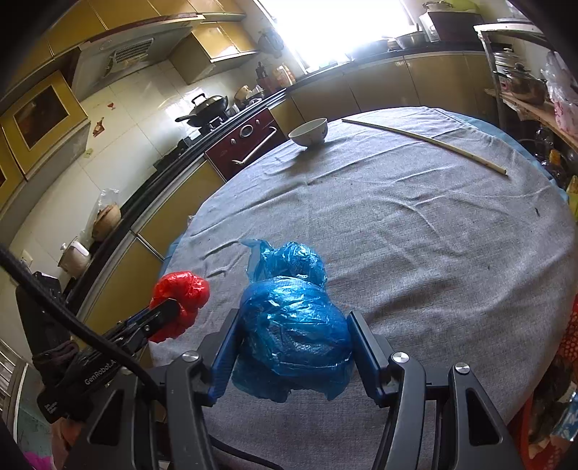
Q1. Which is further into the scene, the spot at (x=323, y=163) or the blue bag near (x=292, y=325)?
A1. the spot at (x=323, y=163)

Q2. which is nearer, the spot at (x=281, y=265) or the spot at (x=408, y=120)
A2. The spot at (x=281, y=265).

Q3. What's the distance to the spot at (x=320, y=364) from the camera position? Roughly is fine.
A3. It's 9cm away.

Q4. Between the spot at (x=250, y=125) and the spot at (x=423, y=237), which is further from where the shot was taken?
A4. The more distant is the spot at (x=250, y=125).

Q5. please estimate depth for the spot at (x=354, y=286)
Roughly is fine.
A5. Its depth is about 22cm.

